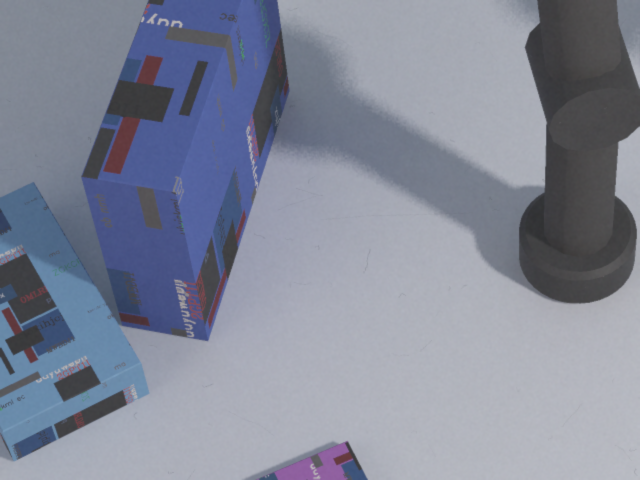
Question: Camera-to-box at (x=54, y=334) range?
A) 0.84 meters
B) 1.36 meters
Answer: B) 1.36 meters

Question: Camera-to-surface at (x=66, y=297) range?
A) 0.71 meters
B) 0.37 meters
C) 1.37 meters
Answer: C) 1.37 meters

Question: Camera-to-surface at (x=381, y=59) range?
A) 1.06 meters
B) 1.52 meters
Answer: B) 1.52 meters

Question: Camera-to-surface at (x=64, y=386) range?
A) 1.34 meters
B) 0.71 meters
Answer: A) 1.34 meters

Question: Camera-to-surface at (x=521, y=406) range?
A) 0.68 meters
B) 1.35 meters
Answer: B) 1.35 meters

